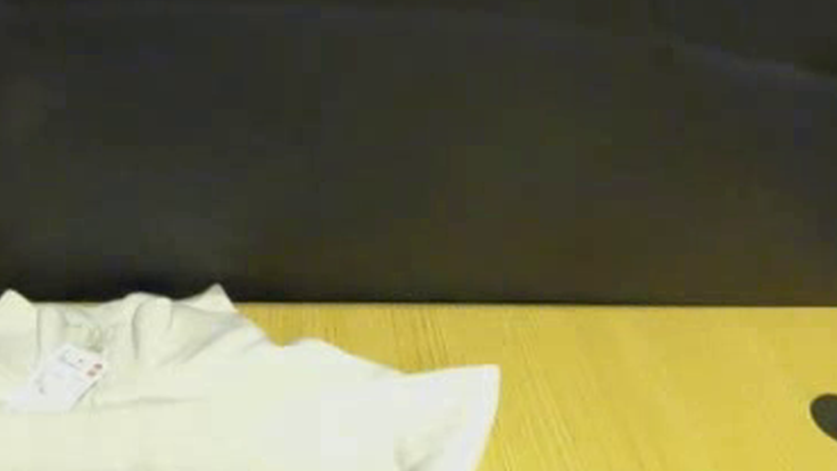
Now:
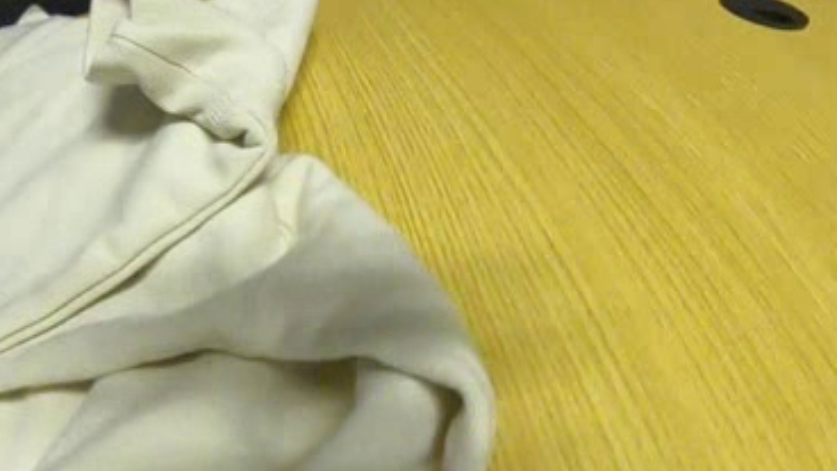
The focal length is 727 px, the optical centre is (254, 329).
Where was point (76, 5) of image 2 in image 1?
[260, 313]
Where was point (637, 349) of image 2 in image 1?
out of view
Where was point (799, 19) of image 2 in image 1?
out of view
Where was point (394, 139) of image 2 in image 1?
out of view
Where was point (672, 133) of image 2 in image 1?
out of view
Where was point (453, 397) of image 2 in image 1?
out of view
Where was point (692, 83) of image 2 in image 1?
out of view
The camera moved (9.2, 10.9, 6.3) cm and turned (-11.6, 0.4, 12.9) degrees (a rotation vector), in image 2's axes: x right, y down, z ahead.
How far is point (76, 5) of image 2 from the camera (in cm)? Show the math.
In image 1: (260, 313)
Lens distortion: too large to triangulate
Estimated depth ≈ 41.2 cm
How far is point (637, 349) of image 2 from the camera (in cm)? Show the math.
In image 1: out of view, so can't triangulate
Estimated depth ≈ 18.3 cm
